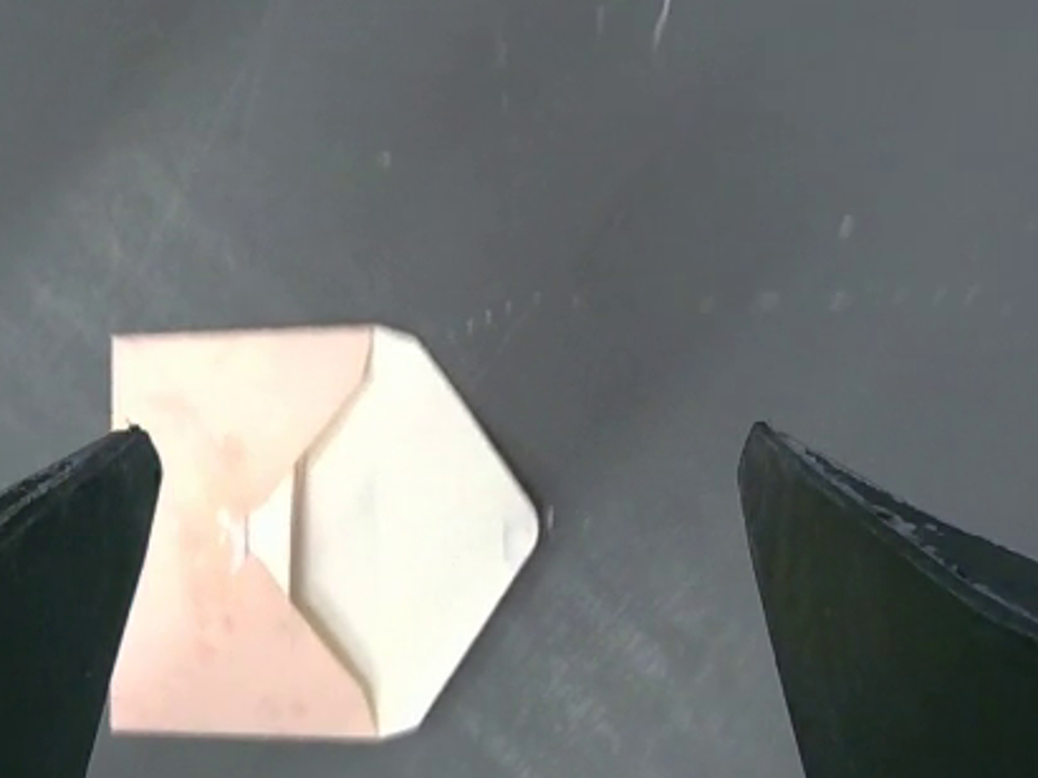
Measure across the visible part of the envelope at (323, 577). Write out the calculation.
Actual span ≈ 16.0 cm
Endpoints: (322, 736), (325, 329)
Apparent span = √((325 − 322)² + (736 − 329)²) = 407 px
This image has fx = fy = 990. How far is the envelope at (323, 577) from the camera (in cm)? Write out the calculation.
Depth = focal length × actual span ÷ apparent span = 990 × 16.0 ÷ 407 = 38.9 cm
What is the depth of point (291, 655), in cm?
39.0
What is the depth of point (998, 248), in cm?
38.0
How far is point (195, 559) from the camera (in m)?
0.398
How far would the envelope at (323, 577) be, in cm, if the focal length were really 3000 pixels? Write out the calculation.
Depth = focal length × actual span ÷ apparent span = 3000 × 16.0 ÷ 407 = 117.9 cm
